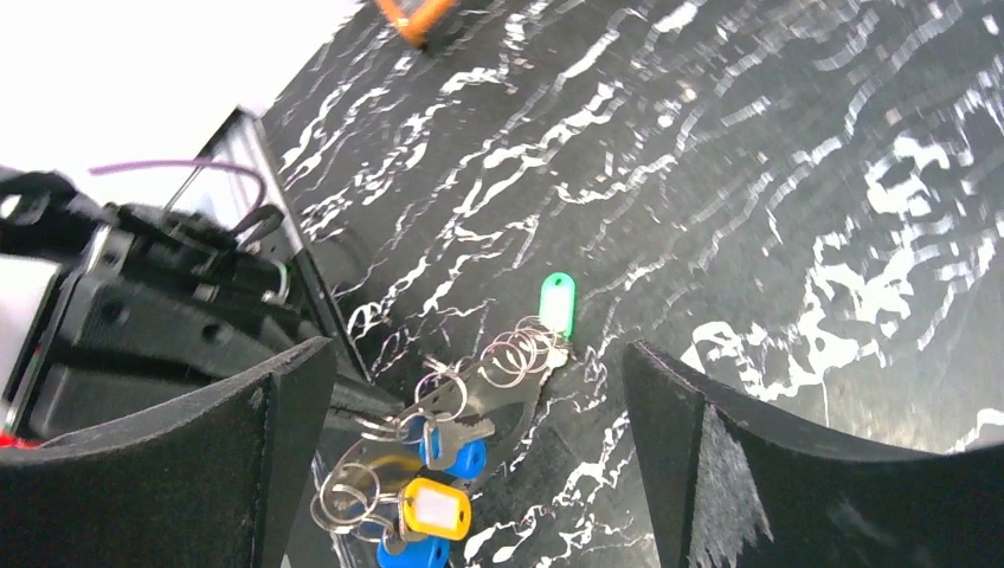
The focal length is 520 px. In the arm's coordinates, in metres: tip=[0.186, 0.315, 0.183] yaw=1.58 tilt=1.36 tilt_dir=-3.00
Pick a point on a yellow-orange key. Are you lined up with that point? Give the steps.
Yellow-orange key: pixel (433, 503)
Spot straight below the gripper: (642, 434)
Offset right in the image ≈ -0.066 m
Offset up in the image ≈ -0.036 m
Image right, in the arm's axes = (cos(yaw), sin(yaw)) = (cos(1.58), sin(1.58)) = (-0.009, 1.000)
Image up, in the arm's axes = (-sin(yaw), cos(yaw)) = (-1.000, -0.009)
Move = offset right · image right + offset up · image up = -0.066 · (-0.009, 1.000) + (-0.036) · (-1.000, -0.009) = (0.037, -0.066) m
Target = tip + move = (0.186, 0.315) + (0.037, -0.066) = (0.223, 0.249) m
Length of the move = √(0.037² + (-0.066)²) = 0.076 m
Lined up (within 0.02 m)? 0.076 ≥ 0.02, so no
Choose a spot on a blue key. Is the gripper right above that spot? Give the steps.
Blue key: pixel (465, 470)
Spot straight below the gripper: (642, 434)
Offset right in the image ≈ -0.064 m
Offset up in the image ≈ -0.020 m
Image right, in the arm's axes = (cos(yaw), sin(yaw)) = (cos(1.58), sin(1.58)) = (-0.009, 1.000)
Image up, in the arm's axes = (-sin(yaw), cos(yaw)) = (-1.000, -0.009)
Move = offset right · image right + offset up · image up = -0.064 · (-0.009, 1.000) + (-0.020) · (-1.000, -0.009) = (0.021, -0.064) m
Target = tip + move = (0.186, 0.315) + (0.021, -0.064) = (0.207, 0.251) m
Length of the move = √(0.021² + (-0.064)²) = 0.067 m
Lined up (within 0.02 m)? 0.067 ≥ 0.02, so no
